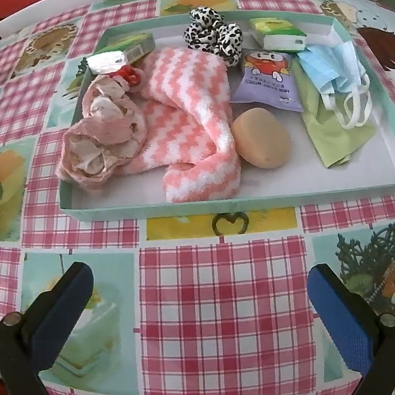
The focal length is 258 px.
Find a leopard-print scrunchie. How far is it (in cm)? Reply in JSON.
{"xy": [214, 33], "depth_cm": 23.0}
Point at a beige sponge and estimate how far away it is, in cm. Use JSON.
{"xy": [260, 138], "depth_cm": 18.0}
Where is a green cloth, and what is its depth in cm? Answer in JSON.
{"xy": [336, 128], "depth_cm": 19.5}
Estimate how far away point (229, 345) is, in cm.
15.1
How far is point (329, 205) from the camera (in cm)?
18.4
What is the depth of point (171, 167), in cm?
19.2
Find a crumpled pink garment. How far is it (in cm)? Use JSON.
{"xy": [105, 132], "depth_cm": 17.7}
